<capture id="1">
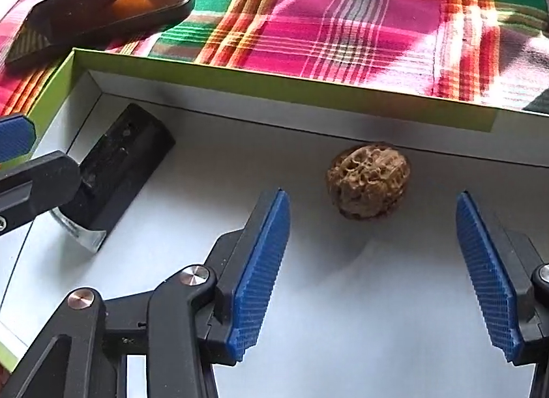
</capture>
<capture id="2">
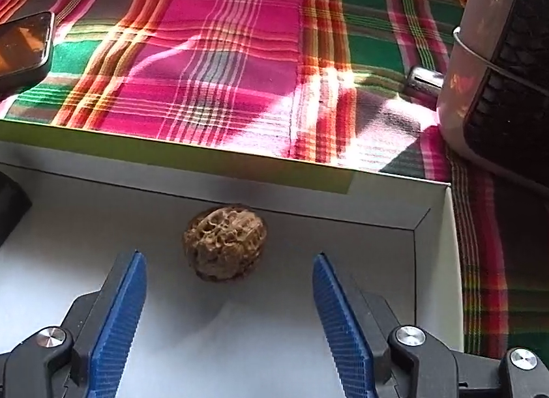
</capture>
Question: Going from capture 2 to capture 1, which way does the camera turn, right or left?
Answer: Left

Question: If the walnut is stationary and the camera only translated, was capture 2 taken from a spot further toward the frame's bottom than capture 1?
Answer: No

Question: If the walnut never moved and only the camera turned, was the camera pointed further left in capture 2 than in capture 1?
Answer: No

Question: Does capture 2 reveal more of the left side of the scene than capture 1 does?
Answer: No

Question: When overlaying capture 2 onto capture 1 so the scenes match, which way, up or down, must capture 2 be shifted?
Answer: Up

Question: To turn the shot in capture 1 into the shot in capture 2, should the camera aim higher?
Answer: Yes

